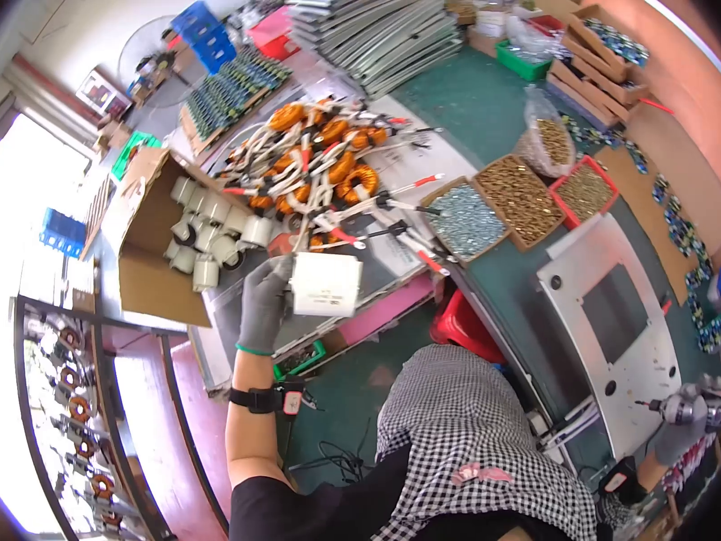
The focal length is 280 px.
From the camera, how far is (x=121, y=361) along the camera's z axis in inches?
43.20

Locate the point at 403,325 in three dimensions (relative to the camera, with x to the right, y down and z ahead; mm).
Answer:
(201, 257, 1276)

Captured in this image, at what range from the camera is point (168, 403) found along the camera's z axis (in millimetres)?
971

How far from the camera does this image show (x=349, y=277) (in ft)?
1.049

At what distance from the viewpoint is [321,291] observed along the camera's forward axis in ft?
1.035

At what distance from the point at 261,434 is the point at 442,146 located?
2.428ft

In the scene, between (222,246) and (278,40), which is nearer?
(222,246)

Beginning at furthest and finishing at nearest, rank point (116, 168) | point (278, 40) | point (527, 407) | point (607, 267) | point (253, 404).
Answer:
1. point (116, 168)
2. point (278, 40)
3. point (527, 407)
4. point (607, 267)
5. point (253, 404)

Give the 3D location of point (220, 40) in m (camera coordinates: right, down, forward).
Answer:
(-1.420, -2.341, 1.824)

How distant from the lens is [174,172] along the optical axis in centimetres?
69.4

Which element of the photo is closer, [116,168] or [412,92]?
[412,92]

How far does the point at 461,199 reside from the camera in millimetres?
605

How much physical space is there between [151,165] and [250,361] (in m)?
0.608

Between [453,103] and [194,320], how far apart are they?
0.989m

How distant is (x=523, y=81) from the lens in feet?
2.105

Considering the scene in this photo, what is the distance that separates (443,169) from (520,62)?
21.52 inches

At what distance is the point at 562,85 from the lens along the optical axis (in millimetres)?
561

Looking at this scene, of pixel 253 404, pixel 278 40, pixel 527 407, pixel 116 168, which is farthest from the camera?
pixel 116 168

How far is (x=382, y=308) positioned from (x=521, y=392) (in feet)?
1.907

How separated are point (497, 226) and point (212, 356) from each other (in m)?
0.845

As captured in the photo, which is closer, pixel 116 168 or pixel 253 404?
pixel 253 404

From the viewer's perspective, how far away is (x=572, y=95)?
0.549 metres

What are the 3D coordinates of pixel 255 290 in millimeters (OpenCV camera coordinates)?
(-135, 26, 340)
